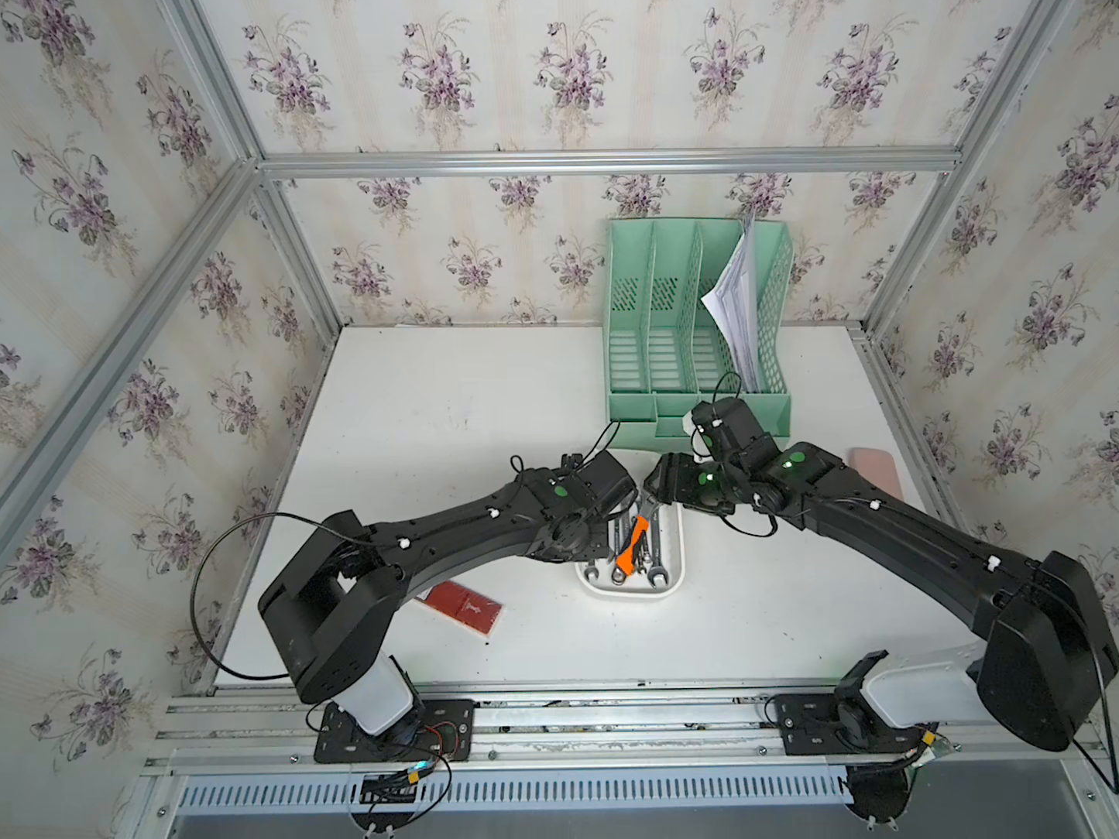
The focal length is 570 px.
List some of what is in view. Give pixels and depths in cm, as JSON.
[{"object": "white paper sheets", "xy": [731, 296], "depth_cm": 90.9}, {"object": "aluminium frame horizontal bar", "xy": [362, 157], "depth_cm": 97.4}]
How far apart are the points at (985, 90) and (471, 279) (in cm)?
95.3
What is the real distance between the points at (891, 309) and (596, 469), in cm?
88.3
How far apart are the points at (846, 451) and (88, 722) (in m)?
1.147
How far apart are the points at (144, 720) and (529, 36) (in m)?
1.078
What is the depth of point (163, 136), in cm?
77.5
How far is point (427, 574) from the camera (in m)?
0.477
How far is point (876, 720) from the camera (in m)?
0.644
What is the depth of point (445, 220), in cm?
107.0
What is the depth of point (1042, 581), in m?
0.459
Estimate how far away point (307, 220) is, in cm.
107.0
